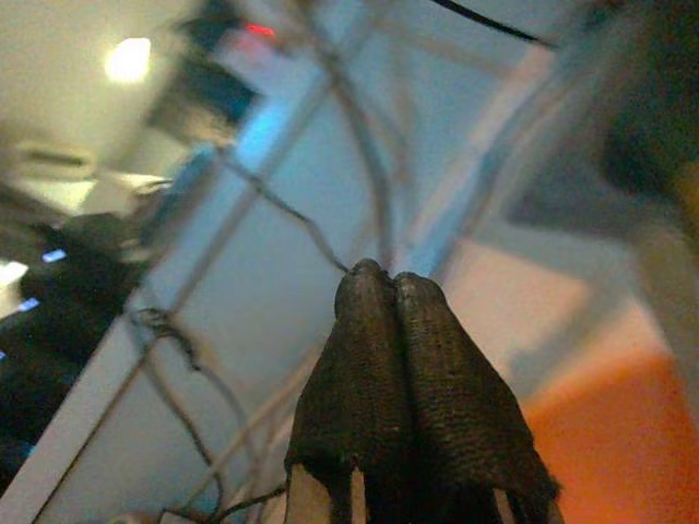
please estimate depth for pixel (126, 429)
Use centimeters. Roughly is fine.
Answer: 47
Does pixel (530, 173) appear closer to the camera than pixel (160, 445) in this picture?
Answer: Yes
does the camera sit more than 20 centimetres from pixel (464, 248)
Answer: Yes
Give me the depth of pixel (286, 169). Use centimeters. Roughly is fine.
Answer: 43
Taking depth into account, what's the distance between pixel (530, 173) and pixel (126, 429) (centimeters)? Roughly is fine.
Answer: 49
